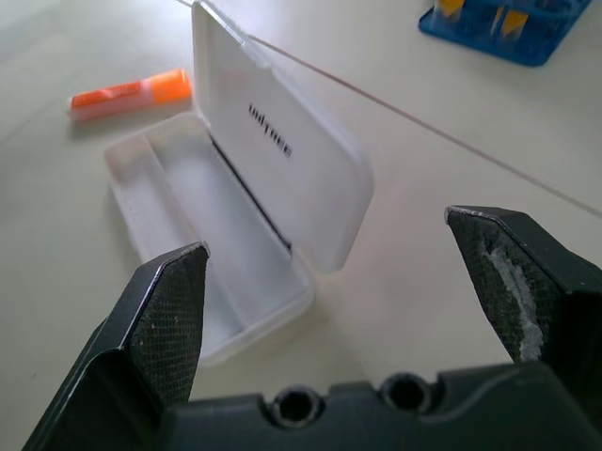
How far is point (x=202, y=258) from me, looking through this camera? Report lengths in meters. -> 0.098 m
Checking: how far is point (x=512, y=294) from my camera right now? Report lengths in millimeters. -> 71 mm
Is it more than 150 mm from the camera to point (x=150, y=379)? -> no
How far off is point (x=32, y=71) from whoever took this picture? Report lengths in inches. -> 14.6 in
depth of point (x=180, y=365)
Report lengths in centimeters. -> 7.6 cm
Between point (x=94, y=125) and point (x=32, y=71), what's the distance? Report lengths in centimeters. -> 12.0 cm
